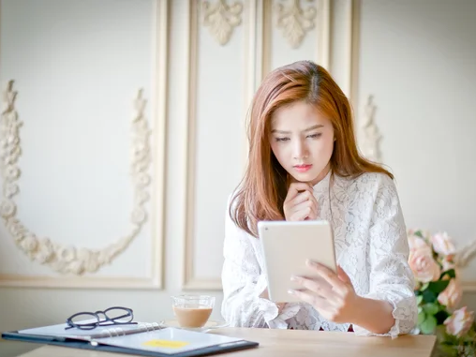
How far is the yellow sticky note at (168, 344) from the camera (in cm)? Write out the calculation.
Opposite edges: (144, 342), (186, 345)
Real size ≈ 8.5 cm
Apparent size = sqrt((186 - 144)^2 + (345 - 342)^2) = 42 px
Focal length ≈ 790 px
Distance from the camera = focal length * real size / apparent size = 790 * 8.5 / 42 = 159.9 cm
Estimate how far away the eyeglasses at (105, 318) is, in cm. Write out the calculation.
Opposite edges: (65, 323), (133, 314)
Real size ≈ 15.5 cm
Apparent size = sqrt((133 - 65)^2 + (323 - 314)^2) = 69 px
Distance from the camera = focal length * real size / apparent size = 790 * 15.5 / 69 = 177.5 cm
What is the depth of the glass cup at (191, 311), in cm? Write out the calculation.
Opposite edges: (172, 306), (213, 306)
Real size ≈ 9.9 cm
Apparent size = 213 - 172 = 41 px
Distance from the camera = focal length * real size / apparent size = 790 * 9.9 / 41 = 190.8 cm
